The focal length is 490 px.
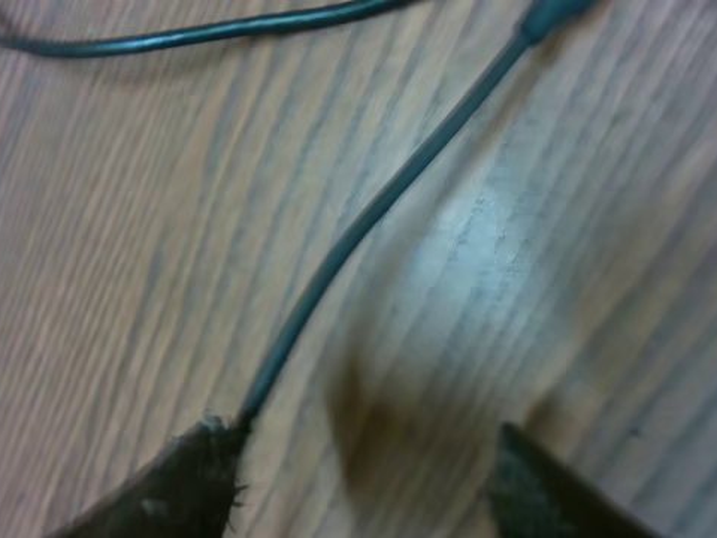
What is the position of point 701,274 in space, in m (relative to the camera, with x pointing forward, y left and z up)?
(0.103, -0.075, -0.001)

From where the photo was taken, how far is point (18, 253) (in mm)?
187

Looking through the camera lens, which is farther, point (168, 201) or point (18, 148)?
point (18, 148)

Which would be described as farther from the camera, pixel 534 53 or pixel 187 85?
pixel 187 85

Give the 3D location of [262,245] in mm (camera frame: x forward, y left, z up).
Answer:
(145, 29, 7)

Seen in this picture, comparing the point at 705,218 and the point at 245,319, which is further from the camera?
the point at 245,319

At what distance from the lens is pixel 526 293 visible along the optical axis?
0.384ft

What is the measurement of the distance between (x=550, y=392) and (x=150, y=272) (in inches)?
5.02

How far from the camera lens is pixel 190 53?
0.154 meters

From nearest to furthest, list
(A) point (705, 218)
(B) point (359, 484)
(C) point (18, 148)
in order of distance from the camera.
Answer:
(A) point (705, 218) < (B) point (359, 484) < (C) point (18, 148)

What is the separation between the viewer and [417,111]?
126mm

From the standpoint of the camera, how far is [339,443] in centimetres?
13.7

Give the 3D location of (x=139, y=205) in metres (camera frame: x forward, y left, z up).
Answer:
(0.163, 0.073, 0.021)

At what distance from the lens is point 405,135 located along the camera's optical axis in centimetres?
12.8

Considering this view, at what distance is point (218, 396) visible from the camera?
0.152 m

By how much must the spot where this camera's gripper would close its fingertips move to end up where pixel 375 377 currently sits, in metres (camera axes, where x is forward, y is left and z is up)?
(0.037, -0.003, 0.005)

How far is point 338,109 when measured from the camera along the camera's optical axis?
0.443 feet

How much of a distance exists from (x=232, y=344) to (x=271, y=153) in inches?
2.33

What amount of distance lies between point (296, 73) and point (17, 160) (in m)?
0.123

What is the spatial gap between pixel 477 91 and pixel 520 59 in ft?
0.042

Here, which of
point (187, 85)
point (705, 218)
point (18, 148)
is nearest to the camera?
point (705, 218)

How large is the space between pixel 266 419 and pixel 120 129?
0.358ft

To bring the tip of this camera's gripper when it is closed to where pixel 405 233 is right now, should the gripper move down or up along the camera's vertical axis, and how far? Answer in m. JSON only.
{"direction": "up", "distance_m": 0.044}

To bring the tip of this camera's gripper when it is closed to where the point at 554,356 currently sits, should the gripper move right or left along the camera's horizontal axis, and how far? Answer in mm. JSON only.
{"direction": "right", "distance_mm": 45}

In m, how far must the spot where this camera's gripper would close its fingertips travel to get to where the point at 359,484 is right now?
0.047

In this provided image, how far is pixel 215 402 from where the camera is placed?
0.153 metres

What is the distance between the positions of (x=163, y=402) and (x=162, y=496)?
105 millimetres
